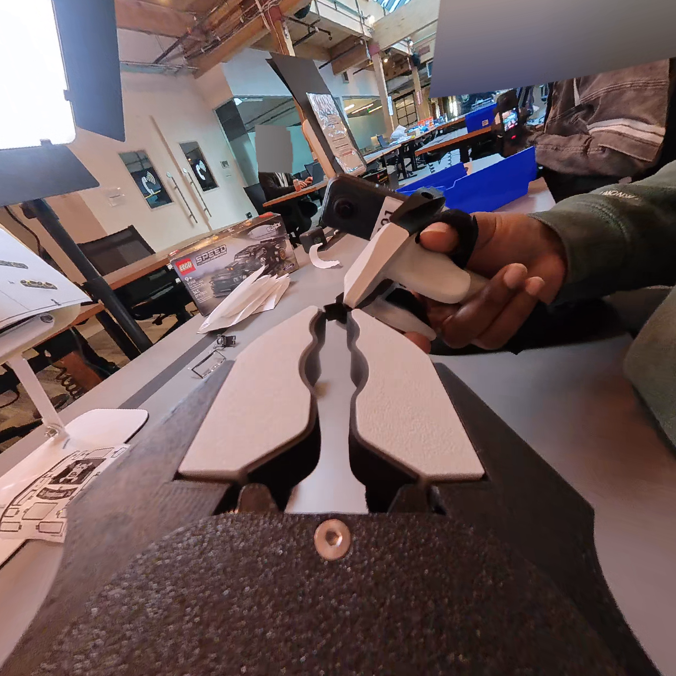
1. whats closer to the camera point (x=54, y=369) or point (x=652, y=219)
point (x=652, y=219)
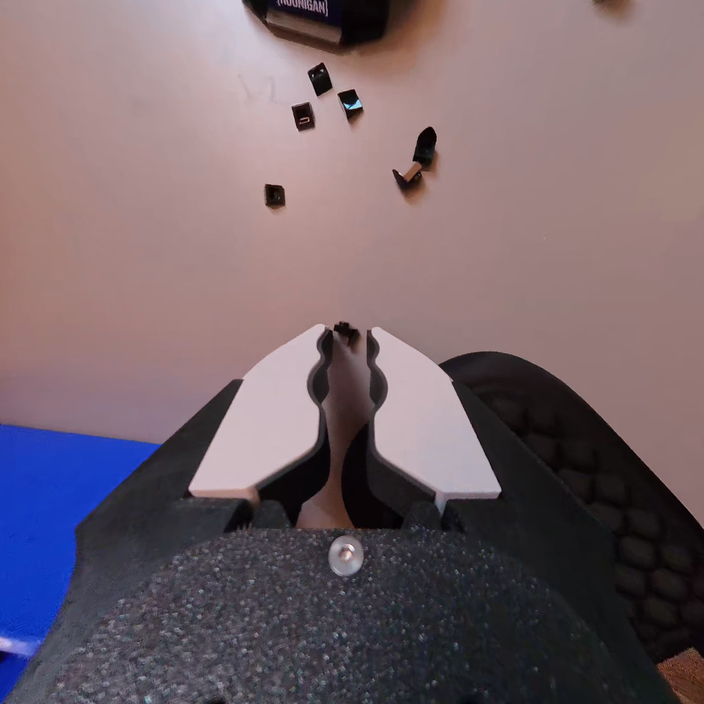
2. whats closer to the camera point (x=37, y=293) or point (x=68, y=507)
point (x=68, y=507)
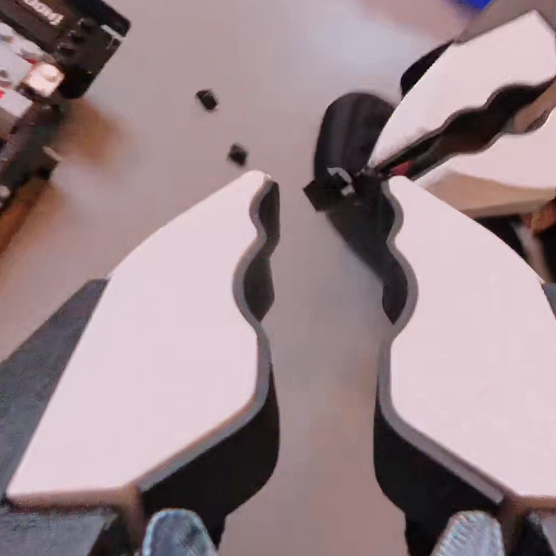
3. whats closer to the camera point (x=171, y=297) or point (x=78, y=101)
point (x=171, y=297)
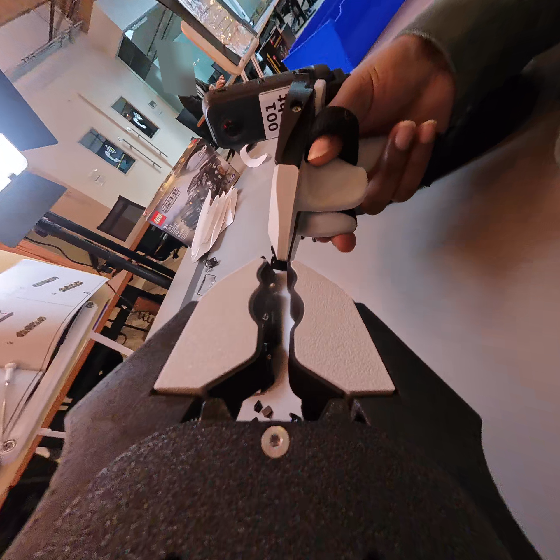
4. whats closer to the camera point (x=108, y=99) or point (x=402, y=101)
point (x=402, y=101)
